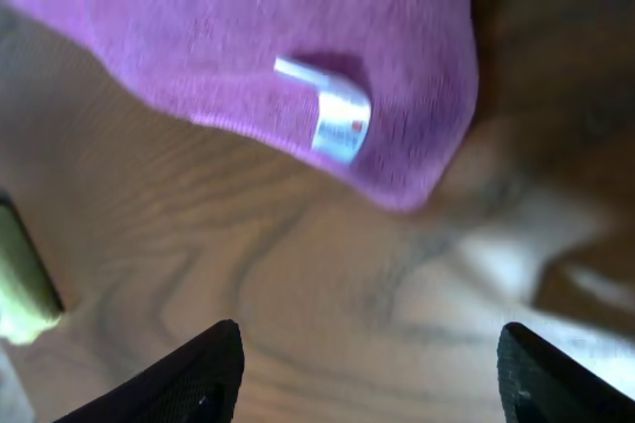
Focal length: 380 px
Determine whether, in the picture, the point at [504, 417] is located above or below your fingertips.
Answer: below
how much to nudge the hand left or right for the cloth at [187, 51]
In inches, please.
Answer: 2.6 inches left
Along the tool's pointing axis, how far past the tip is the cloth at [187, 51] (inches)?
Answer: 3.0 inches
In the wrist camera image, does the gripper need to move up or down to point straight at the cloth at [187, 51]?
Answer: up
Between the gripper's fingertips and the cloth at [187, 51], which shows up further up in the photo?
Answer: the cloth at [187, 51]
